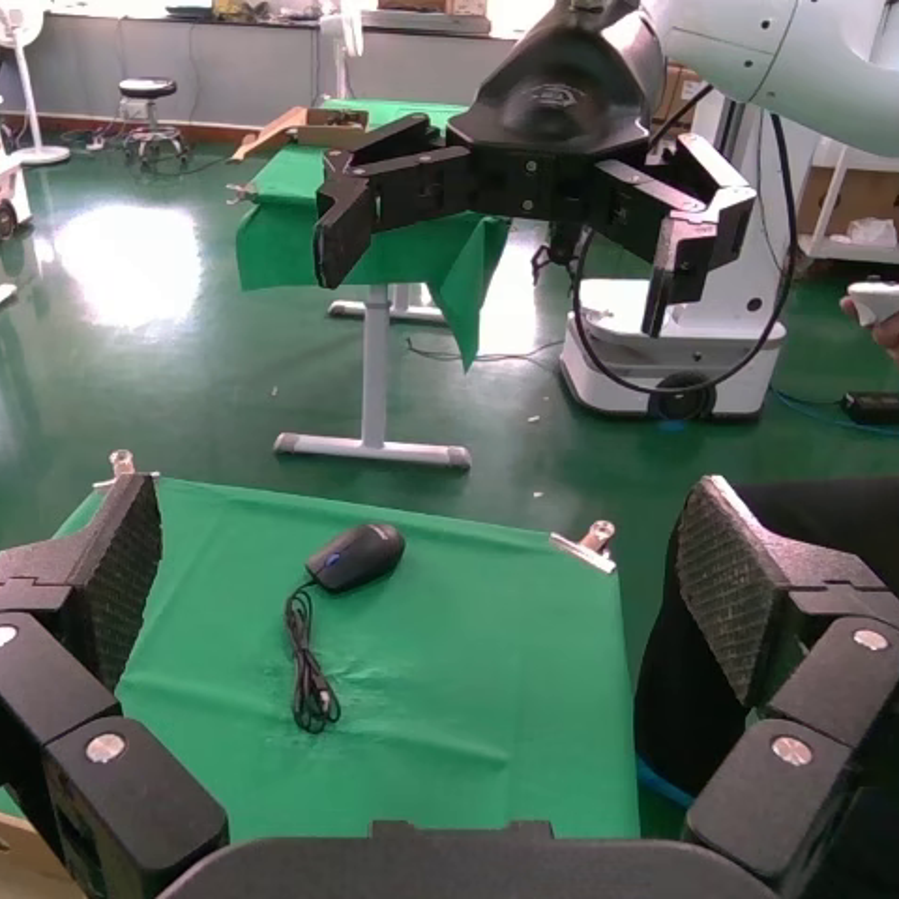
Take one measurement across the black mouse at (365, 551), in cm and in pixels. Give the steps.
Physical size: about 10.1 cm
Edges: (314, 578), (401, 534)
Size in pixels = sqrt((401 - 314)^2 + (578 - 534)^2) = 97 px
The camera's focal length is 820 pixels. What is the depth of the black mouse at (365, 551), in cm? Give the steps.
Distance = focal length * physical size / size in pixels = 820 * 10.1 / 97 = 85.4 cm
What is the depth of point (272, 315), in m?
2.999
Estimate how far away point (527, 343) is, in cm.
290.1
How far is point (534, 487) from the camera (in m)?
2.175
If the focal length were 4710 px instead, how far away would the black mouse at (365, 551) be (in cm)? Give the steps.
Distance = focal length * physical size / size in pixels = 4710 * 10.1 / 97 = 490.4 cm
